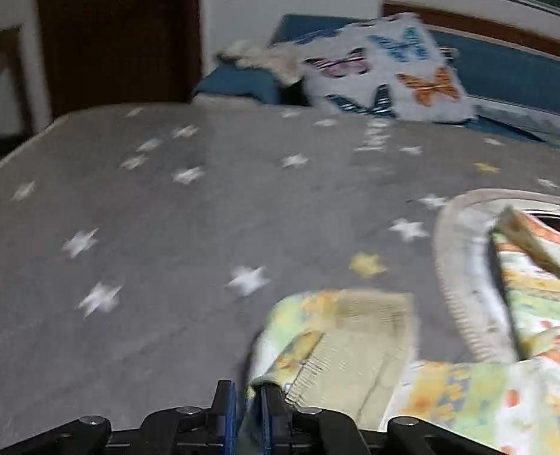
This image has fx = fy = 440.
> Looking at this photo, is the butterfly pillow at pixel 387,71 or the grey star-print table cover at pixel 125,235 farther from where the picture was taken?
the butterfly pillow
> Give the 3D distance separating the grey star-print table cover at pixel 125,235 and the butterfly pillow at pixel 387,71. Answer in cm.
about 137.7 centimetres
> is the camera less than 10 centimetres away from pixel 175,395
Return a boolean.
false
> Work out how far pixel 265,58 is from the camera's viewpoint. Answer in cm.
about 144.3 centimetres
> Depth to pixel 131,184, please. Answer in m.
about 0.373 metres
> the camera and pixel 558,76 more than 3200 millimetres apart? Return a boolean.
false
